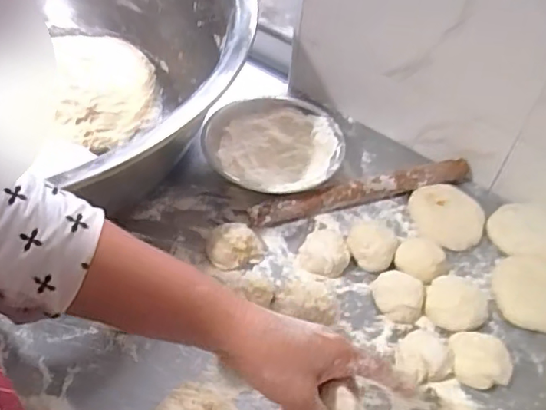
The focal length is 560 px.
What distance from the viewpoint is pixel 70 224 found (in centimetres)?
35.2

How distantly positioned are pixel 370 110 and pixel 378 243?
230 millimetres

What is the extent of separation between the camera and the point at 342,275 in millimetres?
637

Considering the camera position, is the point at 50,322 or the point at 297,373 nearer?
the point at 297,373

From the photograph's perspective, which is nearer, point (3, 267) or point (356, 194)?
point (3, 267)

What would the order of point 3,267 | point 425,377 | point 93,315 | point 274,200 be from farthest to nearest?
point 274,200, point 425,377, point 93,315, point 3,267

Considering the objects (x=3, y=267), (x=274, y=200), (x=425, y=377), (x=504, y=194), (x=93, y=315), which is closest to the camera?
(x=3, y=267)

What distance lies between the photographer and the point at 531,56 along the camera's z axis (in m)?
0.610

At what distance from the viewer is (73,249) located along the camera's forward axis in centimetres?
34.8

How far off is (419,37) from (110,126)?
0.406 meters

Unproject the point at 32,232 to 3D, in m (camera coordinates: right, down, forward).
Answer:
(-0.150, 0.017, 0.342)

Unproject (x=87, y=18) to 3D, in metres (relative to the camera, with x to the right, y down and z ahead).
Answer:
(-0.300, -0.303, 0.891)

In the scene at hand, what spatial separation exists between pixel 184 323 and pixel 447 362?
0.299m

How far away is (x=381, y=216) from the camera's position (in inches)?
27.55

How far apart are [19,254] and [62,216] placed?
0.034m

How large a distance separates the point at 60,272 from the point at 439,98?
20.57 inches

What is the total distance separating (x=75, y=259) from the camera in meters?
0.348

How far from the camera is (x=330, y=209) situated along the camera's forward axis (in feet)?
2.245

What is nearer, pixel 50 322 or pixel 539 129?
pixel 50 322

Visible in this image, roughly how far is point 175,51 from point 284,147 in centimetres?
25.7

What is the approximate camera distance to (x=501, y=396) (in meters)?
0.552

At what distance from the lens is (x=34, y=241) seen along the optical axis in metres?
0.340

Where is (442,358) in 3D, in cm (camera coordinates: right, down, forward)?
(15.9, 14.5, 53.5)
